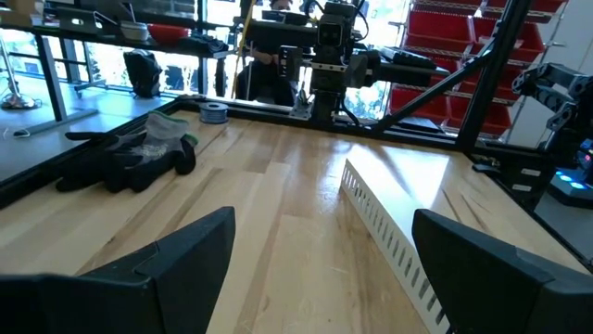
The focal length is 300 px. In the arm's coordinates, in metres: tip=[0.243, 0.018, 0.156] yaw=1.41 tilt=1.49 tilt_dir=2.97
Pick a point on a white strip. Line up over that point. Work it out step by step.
White strip: at (398, 250)
Spot straight below the gripper: below the picture
Offset right in the picture ≈ 0.114 m
Offset up in the picture ≈ 0.171 m
Picture right, in the arm's axes = (cos(yaw), sin(yaw)) = (cos(1.41), sin(1.41)) = (0.160, 0.987)
Picture up, in the arm's axes = (-sin(yaw), cos(yaw)) = (-0.987, 0.160)
Move = offset right * picture right + offset up * picture up = 0.114 * (0.160, 0.987) + 0.171 * (-0.987, 0.160) = (-0.151, 0.140) m
New position = tip + move = (0.243, 0.018) + (-0.151, 0.140) = (0.092, 0.158) m
Length of the move = sqrt((-0.151)^2 + 0.140^2) = 0.206 m
Lined up already (within 0.02 m)? 0.206 >= 0.02, so no
